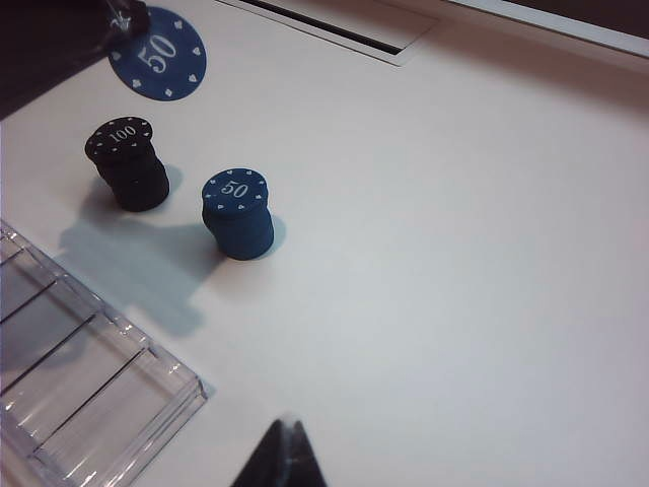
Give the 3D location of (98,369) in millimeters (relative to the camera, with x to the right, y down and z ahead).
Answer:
(-129, 71, 258)

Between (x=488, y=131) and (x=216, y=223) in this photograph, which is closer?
(x=216, y=223)

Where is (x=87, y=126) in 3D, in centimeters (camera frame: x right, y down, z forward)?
(-21.2, -10.1, 40.6)

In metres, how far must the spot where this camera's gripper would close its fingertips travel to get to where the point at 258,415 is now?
0.156

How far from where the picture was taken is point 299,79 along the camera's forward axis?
1.453 feet

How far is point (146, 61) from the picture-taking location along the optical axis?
0.616 feet

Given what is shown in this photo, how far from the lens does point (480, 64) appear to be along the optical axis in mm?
450

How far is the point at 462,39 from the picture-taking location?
48.1 centimetres

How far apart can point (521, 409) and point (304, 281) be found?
0.141 meters

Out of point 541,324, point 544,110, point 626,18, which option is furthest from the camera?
point 626,18

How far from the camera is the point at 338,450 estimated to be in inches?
8.95

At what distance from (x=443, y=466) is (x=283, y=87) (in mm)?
345

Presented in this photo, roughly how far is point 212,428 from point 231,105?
28.8 cm

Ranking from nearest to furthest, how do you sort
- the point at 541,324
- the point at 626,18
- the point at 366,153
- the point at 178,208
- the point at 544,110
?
the point at 541,324, the point at 178,208, the point at 366,153, the point at 544,110, the point at 626,18

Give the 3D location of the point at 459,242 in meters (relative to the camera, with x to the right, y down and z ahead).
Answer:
(0.087, 0.001, 0.310)

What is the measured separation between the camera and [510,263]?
0.298 meters

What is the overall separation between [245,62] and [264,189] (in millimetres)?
248

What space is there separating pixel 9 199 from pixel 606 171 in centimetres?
45.0

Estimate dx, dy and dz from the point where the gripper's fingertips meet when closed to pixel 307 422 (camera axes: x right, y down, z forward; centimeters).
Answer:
(-0.3, 5.5, 14.1)

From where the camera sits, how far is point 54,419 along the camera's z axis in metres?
0.241

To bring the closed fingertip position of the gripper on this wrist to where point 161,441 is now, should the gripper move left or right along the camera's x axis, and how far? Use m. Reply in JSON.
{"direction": "left", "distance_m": 0.075}

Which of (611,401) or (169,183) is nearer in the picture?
(611,401)

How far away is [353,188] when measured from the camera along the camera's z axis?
13.62 inches

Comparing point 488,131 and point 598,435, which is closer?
point 598,435

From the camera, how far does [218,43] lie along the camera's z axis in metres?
0.492

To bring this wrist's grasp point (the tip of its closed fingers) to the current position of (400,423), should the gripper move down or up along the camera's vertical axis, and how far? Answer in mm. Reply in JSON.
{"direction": "down", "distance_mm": 55}

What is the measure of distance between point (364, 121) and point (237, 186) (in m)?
0.165
